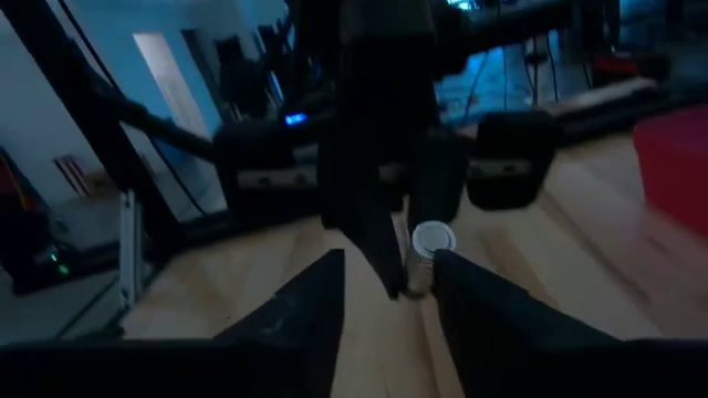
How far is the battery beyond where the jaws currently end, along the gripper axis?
2.0 cm.
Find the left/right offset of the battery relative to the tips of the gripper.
1.7 cm right.
